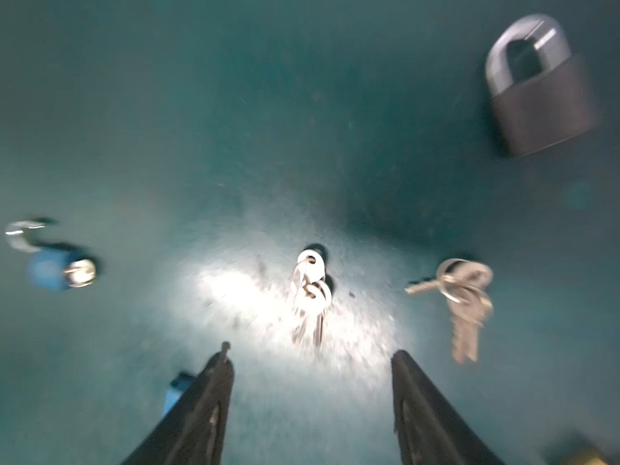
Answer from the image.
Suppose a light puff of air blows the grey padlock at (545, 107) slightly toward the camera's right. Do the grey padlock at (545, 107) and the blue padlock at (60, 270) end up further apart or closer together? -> Further apart.
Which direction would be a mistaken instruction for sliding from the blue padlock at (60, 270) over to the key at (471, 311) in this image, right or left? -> Left.
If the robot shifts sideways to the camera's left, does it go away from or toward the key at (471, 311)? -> Away from.
